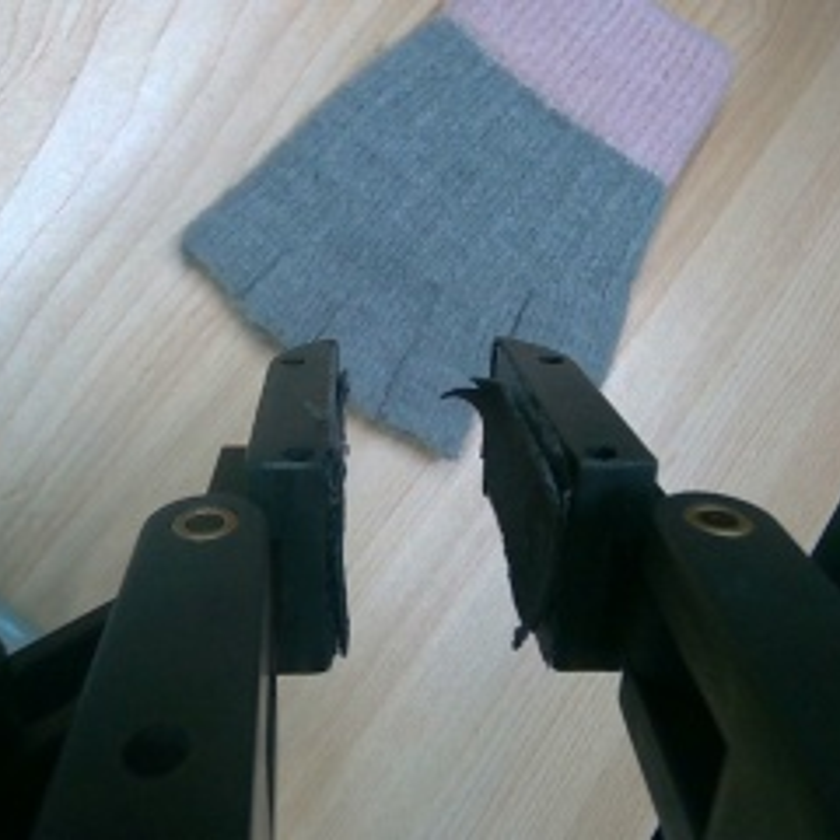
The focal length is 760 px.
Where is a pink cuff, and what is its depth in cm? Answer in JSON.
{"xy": [617, 64], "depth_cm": 21.6}
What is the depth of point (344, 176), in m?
0.20
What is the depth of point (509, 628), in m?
0.20
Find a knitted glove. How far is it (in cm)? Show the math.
Location: (432, 229)
Edge pixels: (375, 65), (618, 325)
Span in the image = sqrt((618 - 375)**2 + (325 - 65)**2) = 356 px
Real span ~ 9.9 cm
Depth = focal length * real span / span in the image = 760 * 9.9 / 356 = 21.1 cm
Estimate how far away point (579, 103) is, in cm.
21.4
